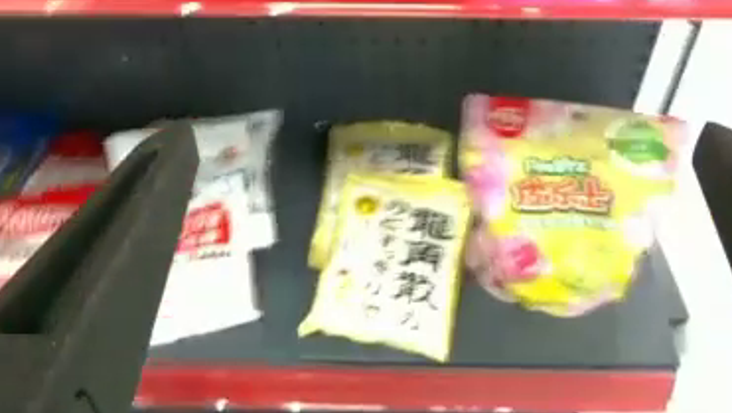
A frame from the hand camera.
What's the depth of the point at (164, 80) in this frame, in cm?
That's 72.9 centimetres.
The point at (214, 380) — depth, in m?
That's 0.597 metres.
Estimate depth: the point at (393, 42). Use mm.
It's 678 millimetres away.
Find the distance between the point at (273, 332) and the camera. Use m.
The depth is 0.605 metres.
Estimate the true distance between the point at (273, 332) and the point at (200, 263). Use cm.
Looks like 9.5 centimetres.
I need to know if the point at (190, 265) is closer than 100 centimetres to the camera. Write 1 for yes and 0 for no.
1
